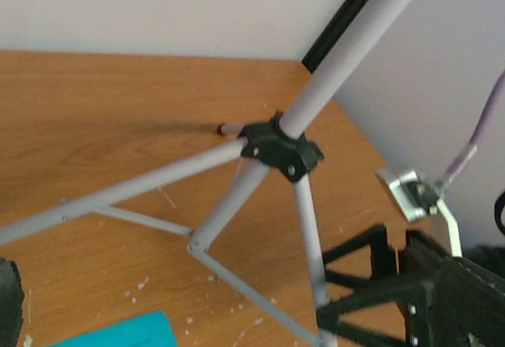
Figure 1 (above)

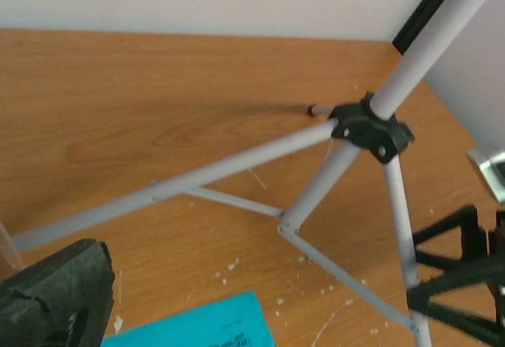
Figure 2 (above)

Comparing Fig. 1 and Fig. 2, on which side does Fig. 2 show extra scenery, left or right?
left

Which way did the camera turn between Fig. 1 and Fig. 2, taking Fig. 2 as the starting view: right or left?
right

